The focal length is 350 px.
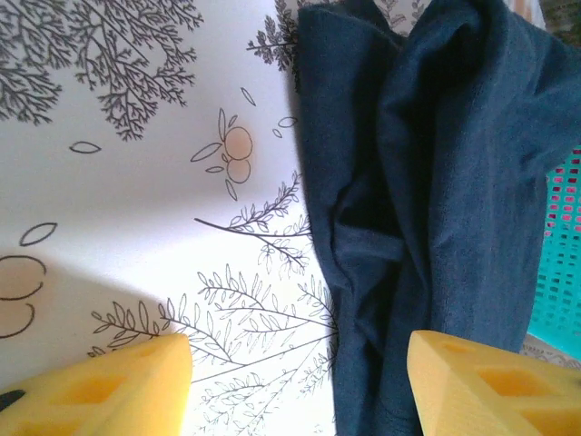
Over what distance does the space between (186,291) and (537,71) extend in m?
0.158

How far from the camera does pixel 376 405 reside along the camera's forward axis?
15.8 cm

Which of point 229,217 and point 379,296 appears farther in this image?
point 379,296

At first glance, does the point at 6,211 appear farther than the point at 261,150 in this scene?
No

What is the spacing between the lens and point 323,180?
0.407ft

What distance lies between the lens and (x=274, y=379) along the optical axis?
0.424ft

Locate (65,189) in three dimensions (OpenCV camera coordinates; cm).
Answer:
(-4.7, -0.6, 7.2)

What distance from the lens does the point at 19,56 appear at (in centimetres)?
6.4

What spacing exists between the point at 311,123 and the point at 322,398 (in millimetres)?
118

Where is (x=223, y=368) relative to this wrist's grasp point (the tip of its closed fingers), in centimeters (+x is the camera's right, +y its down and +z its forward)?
(-2.4, 1.3, 1.7)

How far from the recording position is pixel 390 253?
0.131 meters

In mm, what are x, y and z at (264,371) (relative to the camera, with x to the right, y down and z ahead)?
(-10, 54, 125)

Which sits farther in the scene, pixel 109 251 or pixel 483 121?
pixel 483 121

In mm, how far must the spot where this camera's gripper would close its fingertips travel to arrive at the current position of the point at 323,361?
65

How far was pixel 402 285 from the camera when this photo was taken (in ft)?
0.435

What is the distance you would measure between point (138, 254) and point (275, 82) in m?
0.065

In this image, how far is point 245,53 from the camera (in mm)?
100

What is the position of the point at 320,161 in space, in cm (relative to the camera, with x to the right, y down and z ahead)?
(0.9, -2.0, 12.1)

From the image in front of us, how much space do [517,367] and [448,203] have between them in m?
0.050

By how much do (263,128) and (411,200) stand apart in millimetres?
54

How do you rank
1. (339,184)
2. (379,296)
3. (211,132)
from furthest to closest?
(379,296)
(339,184)
(211,132)

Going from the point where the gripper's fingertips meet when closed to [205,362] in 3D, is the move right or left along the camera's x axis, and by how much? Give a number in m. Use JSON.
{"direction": "left", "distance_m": 0.028}

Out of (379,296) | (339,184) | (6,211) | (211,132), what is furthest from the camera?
(379,296)

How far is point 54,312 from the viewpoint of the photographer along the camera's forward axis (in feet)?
0.241

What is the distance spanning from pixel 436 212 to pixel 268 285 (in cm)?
5.9

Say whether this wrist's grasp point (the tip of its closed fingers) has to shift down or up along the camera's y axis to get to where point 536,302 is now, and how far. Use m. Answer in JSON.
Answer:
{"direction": "down", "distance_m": 0.067}

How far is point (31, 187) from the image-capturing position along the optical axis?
0.222 ft
